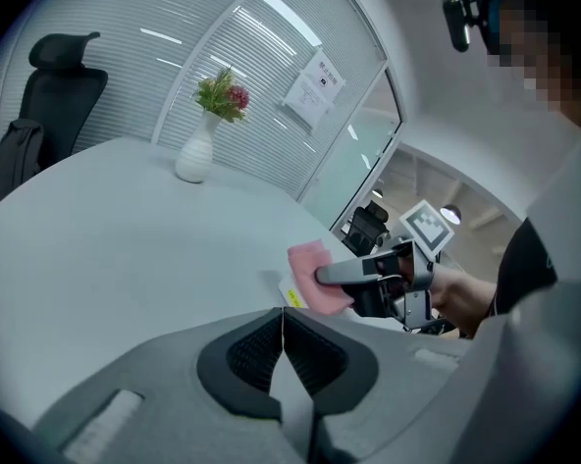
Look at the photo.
Need to know if the surface at (191, 196) is further from the camera than the cloth near (310, 272). (Y/N)
Y

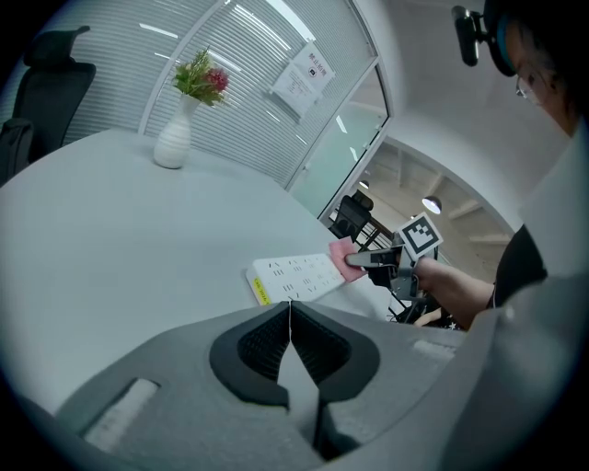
Need to know if the power strip near (297, 278) is further from the camera than the cloth near (340, 259). (Y/N)
N

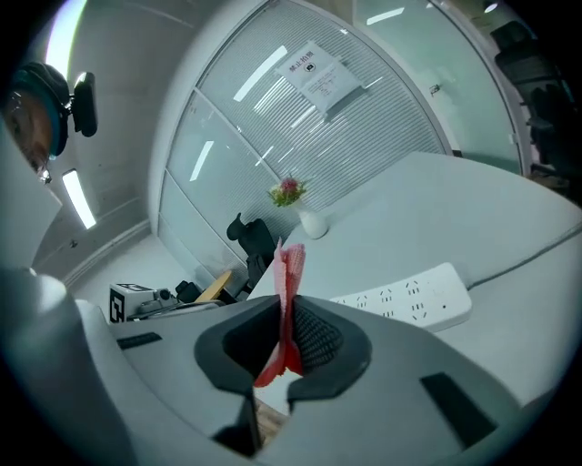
Need to know if the cloth near (287, 299) is further from the camera than the surface at (251, 273). (Y/N)
N

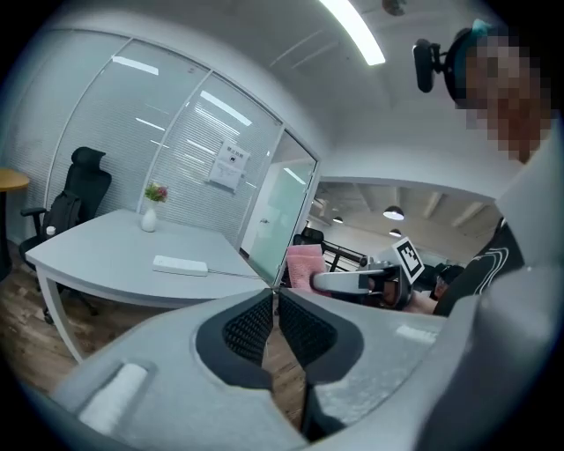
Need to know if the surface at (366, 189) is further from the camera than the power strip near (181, 265). (Y/N)
Y

